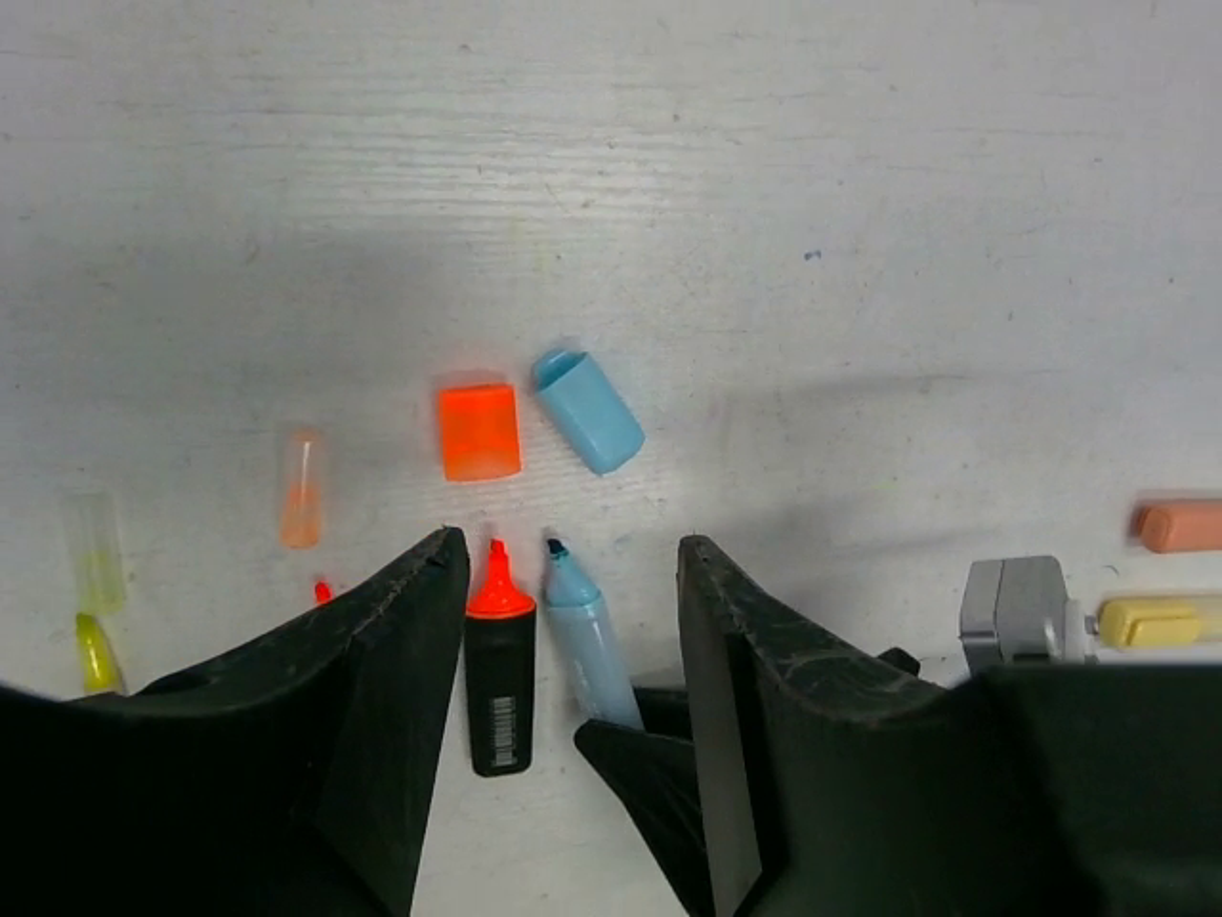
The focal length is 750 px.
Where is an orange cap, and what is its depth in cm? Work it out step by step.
Position in the image: (482, 449)
Opposite edges: (473, 386), (484, 479)
Apparent size = sqrt((484 - 473)^2 + (479 - 386)^2) = 94 px
Actual size ≈ 3.2 cm
Distance = focal length * actual size / apparent size = 750 * 3.2 / 94 = 25.5 cm
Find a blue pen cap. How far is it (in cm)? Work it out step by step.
Position in the image: (575, 390)
Opposite edges: (548, 354), (623, 462)
Apparent size = sqrt((623 - 548)^2 + (462 - 354)^2) = 131 px
Actual size ≈ 4.7 cm
Distance = focal length * actual size / apparent size = 750 * 4.7 / 131 = 26.9 cm
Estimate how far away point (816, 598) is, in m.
0.324
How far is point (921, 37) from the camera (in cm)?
26.7
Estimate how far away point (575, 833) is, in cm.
32.8
